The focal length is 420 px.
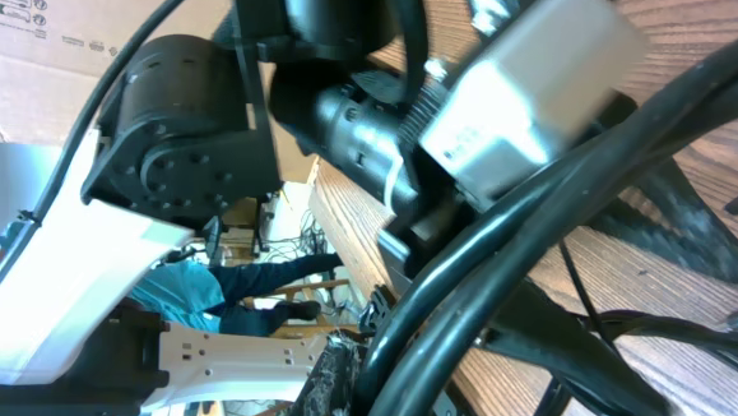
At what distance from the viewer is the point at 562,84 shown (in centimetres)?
8.3

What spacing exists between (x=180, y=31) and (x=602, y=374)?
849mm

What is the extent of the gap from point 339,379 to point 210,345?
14.16 inches

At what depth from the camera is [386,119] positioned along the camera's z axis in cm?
16.8

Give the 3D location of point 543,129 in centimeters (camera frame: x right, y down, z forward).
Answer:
(3.6, -1.6, 8.5)

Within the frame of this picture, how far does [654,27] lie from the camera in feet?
1.183

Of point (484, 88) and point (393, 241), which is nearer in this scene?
point (484, 88)

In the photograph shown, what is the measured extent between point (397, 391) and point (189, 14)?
855 mm

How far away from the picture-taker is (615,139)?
73 millimetres

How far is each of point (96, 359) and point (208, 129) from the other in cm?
25.2

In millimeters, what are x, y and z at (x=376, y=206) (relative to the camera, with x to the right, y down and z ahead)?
(14, -3, 744)

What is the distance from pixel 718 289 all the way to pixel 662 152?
0.311 meters

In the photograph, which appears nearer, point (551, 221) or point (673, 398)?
point (551, 221)

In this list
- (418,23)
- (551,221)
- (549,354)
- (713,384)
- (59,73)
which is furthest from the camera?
(59,73)

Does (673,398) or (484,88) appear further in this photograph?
(673,398)

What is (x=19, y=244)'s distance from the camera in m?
0.211

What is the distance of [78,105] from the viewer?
76.8cm

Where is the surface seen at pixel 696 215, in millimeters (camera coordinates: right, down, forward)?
(113, 2, 140)

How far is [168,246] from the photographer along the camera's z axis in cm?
21.1

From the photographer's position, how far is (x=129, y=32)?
0.740 m

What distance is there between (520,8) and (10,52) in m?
0.906

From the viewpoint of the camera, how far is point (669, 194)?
14.2 cm

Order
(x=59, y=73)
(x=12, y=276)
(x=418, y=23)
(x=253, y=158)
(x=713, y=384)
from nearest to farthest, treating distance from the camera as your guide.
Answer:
(x=418, y=23)
(x=253, y=158)
(x=12, y=276)
(x=713, y=384)
(x=59, y=73)
